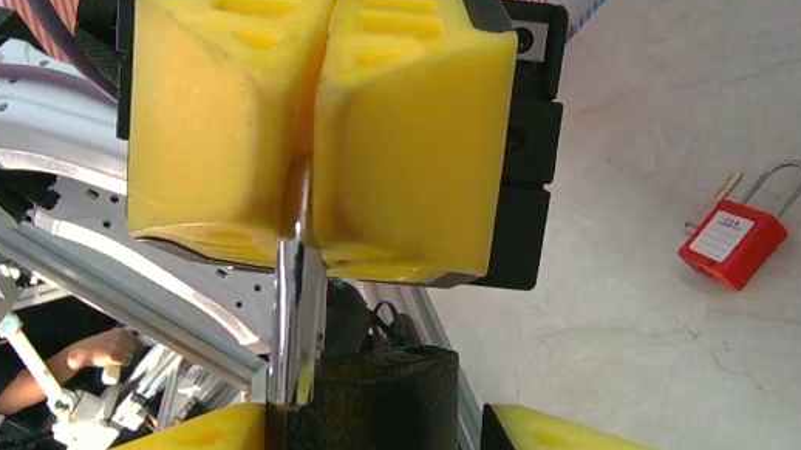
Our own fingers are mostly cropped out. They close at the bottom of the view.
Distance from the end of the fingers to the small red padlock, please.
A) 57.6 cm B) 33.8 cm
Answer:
B
